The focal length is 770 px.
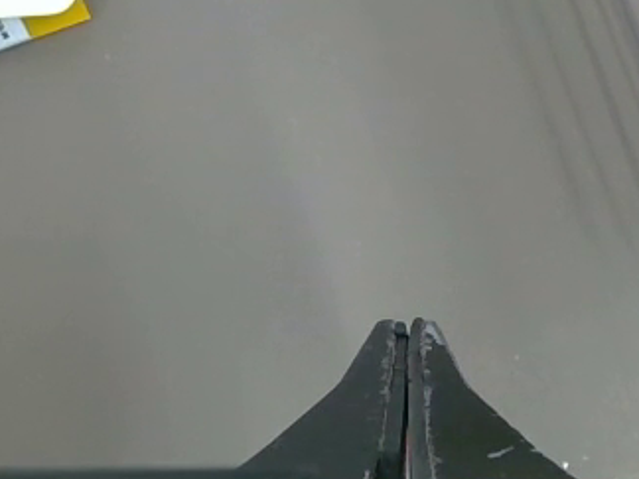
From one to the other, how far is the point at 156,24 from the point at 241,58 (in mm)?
35

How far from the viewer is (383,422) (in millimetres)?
94

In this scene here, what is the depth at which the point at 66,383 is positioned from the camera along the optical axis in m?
0.28

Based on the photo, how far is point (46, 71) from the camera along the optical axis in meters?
0.30

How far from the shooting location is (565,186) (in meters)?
0.31

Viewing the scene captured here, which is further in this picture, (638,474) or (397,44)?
(397,44)

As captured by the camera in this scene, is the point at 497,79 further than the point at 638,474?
Yes

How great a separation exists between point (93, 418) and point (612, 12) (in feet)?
0.88

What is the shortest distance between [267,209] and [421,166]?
64 mm

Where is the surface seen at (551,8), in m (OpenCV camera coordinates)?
(0.101, -0.100, 0.326)

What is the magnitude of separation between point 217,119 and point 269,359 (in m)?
0.10

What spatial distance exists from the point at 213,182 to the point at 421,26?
10.8cm

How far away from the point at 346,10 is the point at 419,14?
3.1 cm

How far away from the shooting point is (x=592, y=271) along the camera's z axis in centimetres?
30.5

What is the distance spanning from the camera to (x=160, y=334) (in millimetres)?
288

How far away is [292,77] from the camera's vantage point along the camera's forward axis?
0.31 meters

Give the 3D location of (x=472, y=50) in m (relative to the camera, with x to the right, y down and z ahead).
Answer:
(0.064, -0.080, 0.319)

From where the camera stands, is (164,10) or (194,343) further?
(164,10)

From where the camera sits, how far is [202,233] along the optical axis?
29.6 centimetres

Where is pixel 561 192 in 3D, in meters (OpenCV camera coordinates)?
(0.100, -0.020, 0.310)

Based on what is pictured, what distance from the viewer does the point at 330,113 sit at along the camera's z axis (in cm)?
30.9
